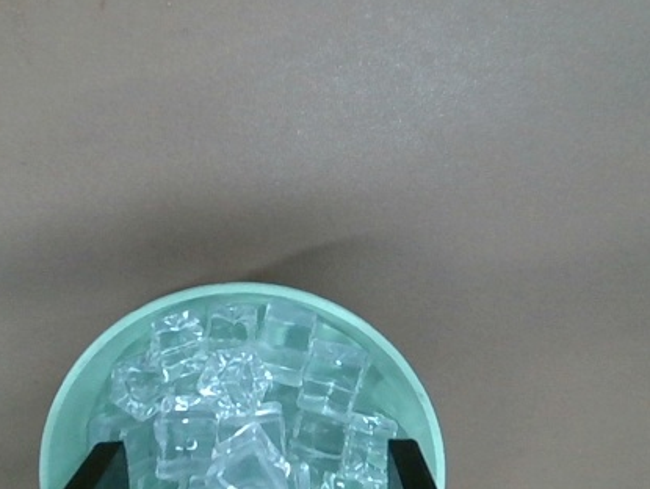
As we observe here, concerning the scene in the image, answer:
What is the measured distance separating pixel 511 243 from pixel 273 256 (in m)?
0.10

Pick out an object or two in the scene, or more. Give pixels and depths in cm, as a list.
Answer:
- bowl (411, 397): 20.9 cm
- ice (246, 436): 22.9 cm

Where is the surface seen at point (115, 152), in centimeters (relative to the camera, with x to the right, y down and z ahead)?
(-8.3, -3.6, 23.5)

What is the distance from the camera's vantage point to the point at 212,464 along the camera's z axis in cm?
22.9

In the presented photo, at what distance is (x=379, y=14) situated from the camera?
23.4 cm

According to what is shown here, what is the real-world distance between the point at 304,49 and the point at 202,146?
0.06m

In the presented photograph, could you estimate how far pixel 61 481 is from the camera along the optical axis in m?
0.20

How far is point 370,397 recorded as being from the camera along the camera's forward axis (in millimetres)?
221

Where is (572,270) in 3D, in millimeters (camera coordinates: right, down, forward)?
(101, 11, 252)

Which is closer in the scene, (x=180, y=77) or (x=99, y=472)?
(x=99, y=472)

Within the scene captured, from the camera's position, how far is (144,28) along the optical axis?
229 mm

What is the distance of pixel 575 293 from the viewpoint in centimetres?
25.4

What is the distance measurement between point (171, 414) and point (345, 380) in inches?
2.60

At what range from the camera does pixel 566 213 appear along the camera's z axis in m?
0.25

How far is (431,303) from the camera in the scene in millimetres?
251

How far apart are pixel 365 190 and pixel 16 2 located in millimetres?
153
